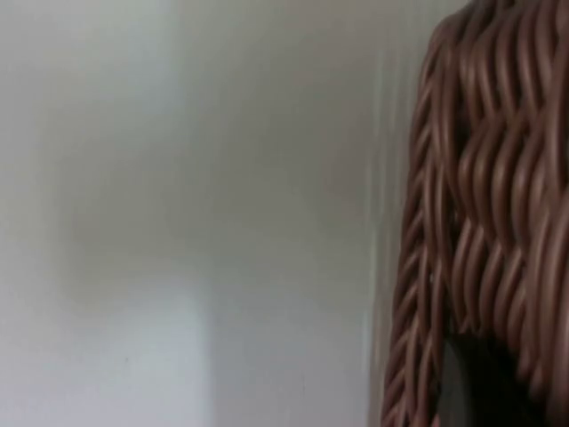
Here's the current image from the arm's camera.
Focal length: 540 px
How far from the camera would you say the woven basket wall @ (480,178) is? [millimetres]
110 millimetres
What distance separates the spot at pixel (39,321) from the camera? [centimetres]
11.7 centimetres
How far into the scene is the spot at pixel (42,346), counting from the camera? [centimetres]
11.8 centimetres
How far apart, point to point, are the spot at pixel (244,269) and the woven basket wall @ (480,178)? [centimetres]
6.1 centimetres
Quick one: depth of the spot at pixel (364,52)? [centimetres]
14.1 centimetres
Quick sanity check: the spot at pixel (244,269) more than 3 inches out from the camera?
Yep
